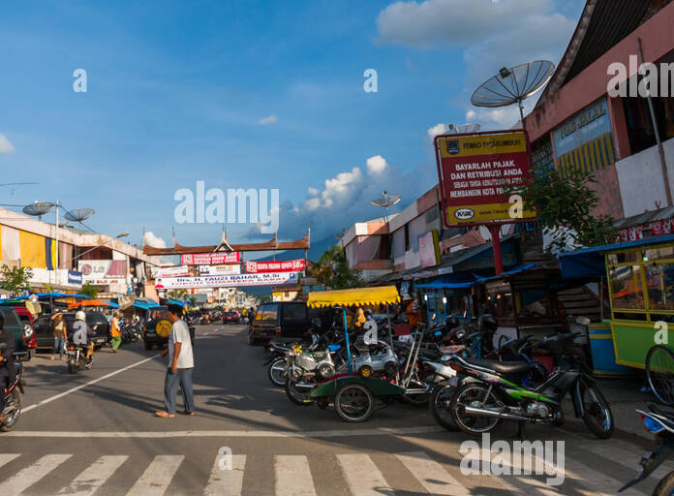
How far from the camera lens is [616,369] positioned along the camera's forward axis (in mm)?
13383

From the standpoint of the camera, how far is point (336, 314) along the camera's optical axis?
24466mm

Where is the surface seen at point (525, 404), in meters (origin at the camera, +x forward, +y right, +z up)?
(8.74, 2.49, -2.15)

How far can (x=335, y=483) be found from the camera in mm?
6492

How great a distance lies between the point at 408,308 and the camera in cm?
3442

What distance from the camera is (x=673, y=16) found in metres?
16.0

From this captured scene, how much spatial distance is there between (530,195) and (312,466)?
39.9 feet

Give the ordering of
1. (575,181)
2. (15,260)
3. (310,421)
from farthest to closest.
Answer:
(15,260), (575,181), (310,421)

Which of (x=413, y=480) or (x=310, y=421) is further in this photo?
(x=310, y=421)

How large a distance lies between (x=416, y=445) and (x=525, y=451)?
4.43ft

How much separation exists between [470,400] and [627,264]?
4675 mm

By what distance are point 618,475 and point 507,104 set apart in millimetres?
18057

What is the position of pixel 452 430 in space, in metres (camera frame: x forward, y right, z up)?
(9.34, 1.65, -2.74)

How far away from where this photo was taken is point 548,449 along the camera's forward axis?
27.2ft

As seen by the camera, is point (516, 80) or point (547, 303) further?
point (516, 80)

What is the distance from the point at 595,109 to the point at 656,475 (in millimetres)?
15405

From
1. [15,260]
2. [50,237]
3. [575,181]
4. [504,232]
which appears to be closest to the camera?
[575,181]

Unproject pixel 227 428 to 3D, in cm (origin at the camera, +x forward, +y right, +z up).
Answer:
(942, -181, -293)

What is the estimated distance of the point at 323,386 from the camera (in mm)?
10261

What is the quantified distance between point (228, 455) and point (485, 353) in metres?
10.8

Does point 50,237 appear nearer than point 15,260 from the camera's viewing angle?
No

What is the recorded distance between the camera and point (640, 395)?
11787mm

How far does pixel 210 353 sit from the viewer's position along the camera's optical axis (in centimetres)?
2448
